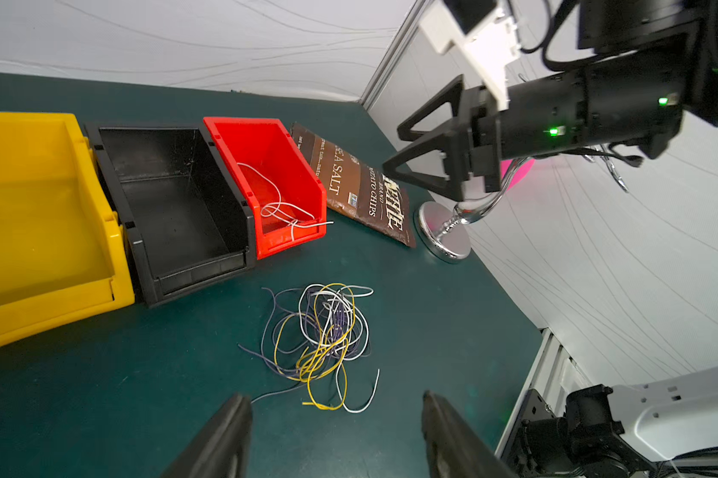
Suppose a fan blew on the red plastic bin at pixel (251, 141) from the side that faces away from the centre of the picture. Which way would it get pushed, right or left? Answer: right
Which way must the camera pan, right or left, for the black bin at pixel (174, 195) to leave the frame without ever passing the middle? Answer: right
